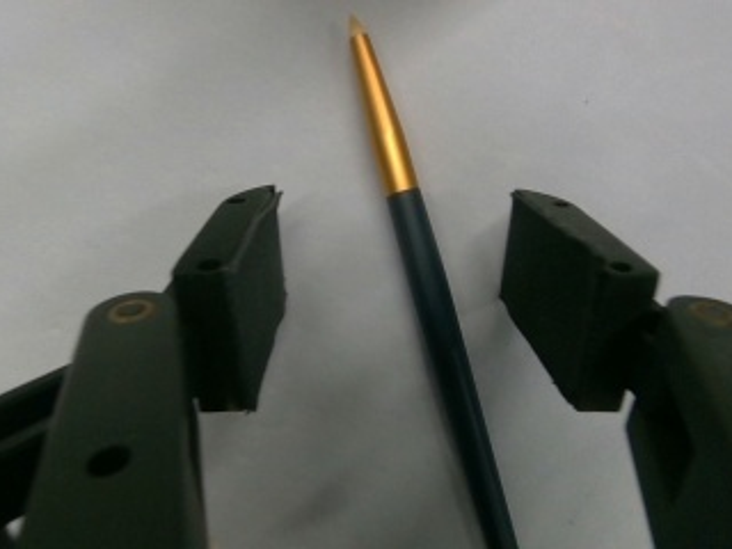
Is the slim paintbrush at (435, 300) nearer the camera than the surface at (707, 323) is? No
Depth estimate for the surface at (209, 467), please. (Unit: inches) 4.2 in
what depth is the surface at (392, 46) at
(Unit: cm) 11.2 cm
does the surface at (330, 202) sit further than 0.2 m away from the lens No
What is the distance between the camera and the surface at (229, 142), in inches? 4.3 in
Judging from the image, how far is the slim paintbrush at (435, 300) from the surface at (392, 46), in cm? 5.8 cm
